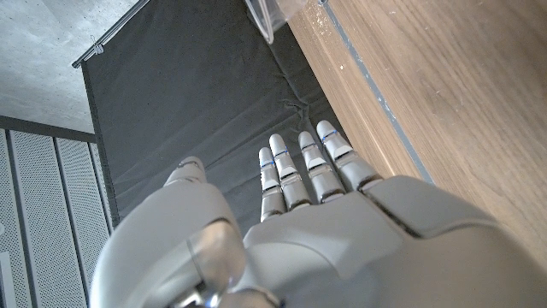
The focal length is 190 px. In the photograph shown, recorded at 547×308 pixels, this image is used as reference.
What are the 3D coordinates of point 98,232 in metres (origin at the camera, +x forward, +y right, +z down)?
(1.231, -1.104, 0.435)

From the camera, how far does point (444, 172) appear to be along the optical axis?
0.710 feet

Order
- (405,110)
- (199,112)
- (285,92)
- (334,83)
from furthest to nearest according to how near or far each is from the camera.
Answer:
(199,112) → (285,92) → (334,83) → (405,110)

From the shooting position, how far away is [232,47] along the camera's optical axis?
0.671 m

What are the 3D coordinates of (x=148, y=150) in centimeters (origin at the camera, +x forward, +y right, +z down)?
(70.9, -45.1, -3.0)

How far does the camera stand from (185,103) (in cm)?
69.2

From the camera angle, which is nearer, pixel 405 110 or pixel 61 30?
pixel 405 110

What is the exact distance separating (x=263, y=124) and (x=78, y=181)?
1441mm

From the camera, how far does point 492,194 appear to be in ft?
0.552

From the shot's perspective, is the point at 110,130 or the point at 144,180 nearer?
the point at 144,180

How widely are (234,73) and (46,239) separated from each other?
1323 mm

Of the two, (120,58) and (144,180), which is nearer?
(144,180)

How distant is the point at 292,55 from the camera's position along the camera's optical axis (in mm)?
607

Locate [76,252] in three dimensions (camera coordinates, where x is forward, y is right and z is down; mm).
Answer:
(1095, -1109, 496)

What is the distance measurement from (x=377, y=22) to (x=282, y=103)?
391 mm

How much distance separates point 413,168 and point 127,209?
85.3 centimetres

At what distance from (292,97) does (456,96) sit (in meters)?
0.454

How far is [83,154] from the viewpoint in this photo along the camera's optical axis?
137.1 centimetres

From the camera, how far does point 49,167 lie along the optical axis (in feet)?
3.851

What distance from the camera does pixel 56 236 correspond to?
3.481ft

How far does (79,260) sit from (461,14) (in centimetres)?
167.4

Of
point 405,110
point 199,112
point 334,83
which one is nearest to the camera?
point 405,110

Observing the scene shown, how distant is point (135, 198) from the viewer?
0.693 m
